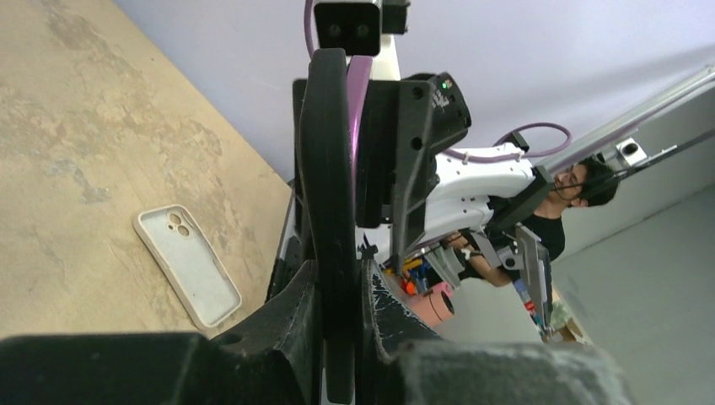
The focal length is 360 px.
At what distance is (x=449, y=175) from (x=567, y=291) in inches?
120.32

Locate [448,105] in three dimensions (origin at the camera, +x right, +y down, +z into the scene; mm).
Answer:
(72, -85, 307)

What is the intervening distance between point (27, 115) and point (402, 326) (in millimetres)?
454

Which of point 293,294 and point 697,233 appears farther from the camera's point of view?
point 697,233

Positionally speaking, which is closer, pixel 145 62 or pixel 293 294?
pixel 293 294

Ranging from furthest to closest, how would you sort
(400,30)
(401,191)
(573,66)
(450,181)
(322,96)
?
1. (573,66)
2. (450,181)
3. (400,30)
4. (401,191)
5. (322,96)

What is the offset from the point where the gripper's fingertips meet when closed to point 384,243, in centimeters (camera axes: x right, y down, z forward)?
(3.9, 2.9, 37.4)

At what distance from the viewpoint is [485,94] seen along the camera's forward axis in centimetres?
71.9

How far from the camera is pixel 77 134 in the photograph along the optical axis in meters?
0.393

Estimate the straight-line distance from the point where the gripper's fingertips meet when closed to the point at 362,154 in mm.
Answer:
114

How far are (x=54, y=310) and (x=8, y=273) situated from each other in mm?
41

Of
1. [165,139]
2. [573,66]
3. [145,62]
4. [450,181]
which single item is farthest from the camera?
[573,66]

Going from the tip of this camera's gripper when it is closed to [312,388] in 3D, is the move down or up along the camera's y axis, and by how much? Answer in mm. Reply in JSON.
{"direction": "down", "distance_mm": 20}

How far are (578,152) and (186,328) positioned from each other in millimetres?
806

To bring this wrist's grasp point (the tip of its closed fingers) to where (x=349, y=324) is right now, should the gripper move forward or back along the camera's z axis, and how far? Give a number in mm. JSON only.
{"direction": "back", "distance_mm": 39}

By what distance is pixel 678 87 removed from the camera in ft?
2.340

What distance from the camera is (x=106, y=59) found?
1.623 ft

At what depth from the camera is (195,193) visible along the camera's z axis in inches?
20.01

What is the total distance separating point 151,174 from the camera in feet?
1.491

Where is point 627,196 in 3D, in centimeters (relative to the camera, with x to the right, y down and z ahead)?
(204.4, -7.6, 276.8)

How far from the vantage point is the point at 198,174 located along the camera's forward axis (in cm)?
53.6

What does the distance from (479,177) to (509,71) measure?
1.194ft

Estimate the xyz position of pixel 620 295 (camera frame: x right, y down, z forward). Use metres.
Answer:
(1.934, 0.673, 2.695)

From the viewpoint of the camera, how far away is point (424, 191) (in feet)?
0.797

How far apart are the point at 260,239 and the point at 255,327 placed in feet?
1.729

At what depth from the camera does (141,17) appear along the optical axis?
615 mm
